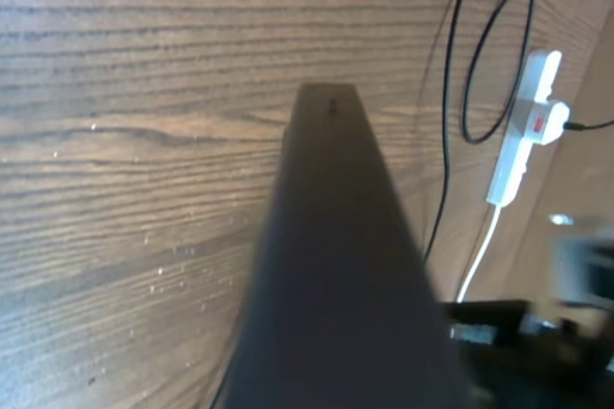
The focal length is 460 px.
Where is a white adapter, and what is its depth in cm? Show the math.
Location: (537, 118)
Edges: (509, 123), (556, 137)
Span in pixels = sqrt((556 - 509)^2 + (137 - 123)^2) = 49 px
True span ≈ 6.1 cm
Depth = focal length * true span / span in pixels = 460 * 6.1 / 49 = 57.3 cm
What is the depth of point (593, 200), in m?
0.861
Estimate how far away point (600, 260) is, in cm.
20.0
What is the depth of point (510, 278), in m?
1.007
